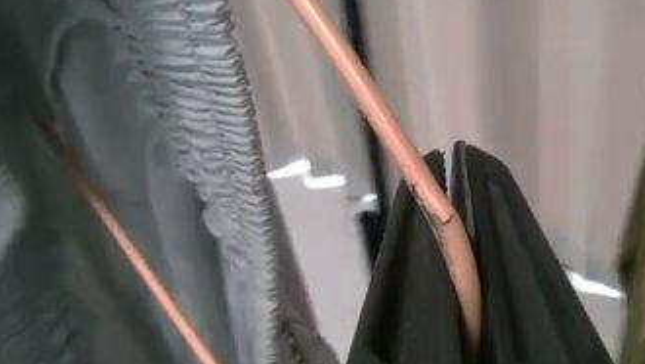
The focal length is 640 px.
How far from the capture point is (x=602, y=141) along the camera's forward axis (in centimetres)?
131.4

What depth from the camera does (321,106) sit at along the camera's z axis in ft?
6.175

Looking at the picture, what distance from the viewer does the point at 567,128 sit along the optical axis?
1.379 meters

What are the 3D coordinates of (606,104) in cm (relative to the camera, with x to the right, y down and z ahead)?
(58.5, -16.1, 125.3)

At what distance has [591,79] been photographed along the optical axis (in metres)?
1.253

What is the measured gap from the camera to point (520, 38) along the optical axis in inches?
52.05

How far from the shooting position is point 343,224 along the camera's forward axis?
195.5 cm

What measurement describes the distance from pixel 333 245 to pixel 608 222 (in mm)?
812

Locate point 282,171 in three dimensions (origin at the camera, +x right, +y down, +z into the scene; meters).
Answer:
(-0.133, -0.037, 2.144)

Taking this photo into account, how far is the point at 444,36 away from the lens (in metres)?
1.459

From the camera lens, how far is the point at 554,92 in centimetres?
135.7

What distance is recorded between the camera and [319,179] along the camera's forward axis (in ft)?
6.926

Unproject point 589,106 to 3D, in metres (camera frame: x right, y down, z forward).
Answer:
(0.565, -0.161, 1.293)
